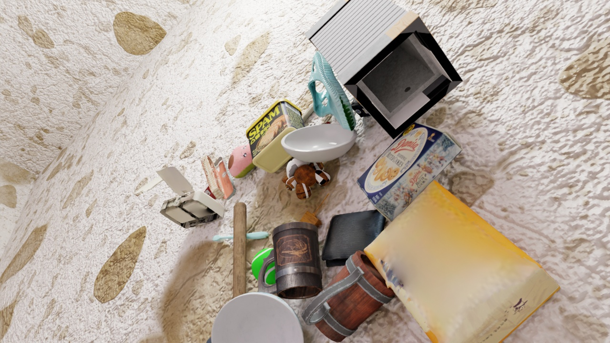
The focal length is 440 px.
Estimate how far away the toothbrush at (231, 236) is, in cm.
95.2
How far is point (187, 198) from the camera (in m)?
1.016
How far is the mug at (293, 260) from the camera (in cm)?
73.4
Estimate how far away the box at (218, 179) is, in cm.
113.5
